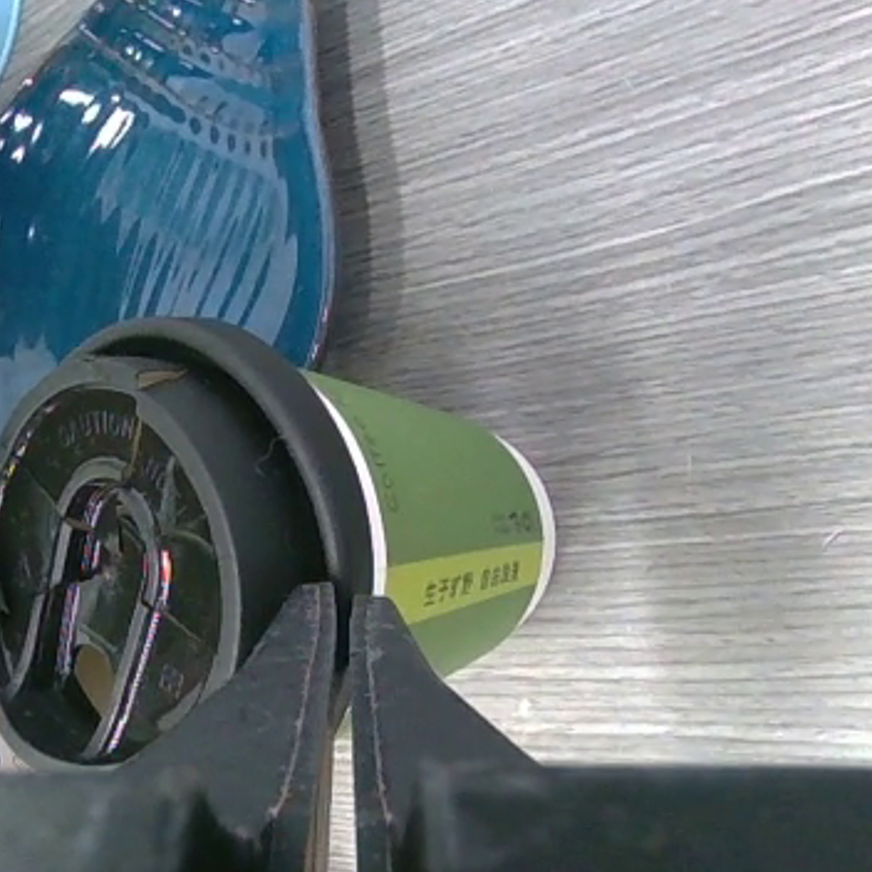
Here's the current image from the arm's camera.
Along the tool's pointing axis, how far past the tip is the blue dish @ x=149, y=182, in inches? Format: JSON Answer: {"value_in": 7.2}
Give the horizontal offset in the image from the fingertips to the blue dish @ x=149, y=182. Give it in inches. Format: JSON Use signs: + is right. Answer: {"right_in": -2.5}
